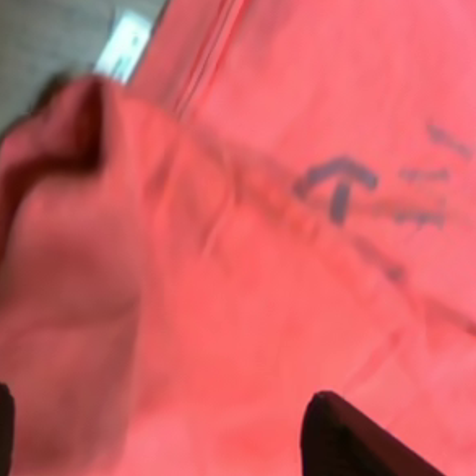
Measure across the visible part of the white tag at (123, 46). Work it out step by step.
Real span ≈ 2.1 cm
Opposite edges: (108, 77), (139, 15)
Span in pixels = √((139 - 108)² + (77 - 15)²) = 69 px
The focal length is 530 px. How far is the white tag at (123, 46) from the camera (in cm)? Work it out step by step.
Depth = focal length · real span / span in pixels = 530 · 2.1 / 69 = 16.1 cm
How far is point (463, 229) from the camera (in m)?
0.216
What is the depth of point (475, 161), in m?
0.209
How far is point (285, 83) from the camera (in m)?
0.179
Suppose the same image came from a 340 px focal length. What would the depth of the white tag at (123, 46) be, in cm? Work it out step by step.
Depth = focal length · real span / span in pixels = 340 · 2.1 / 69 = 10.3 cm
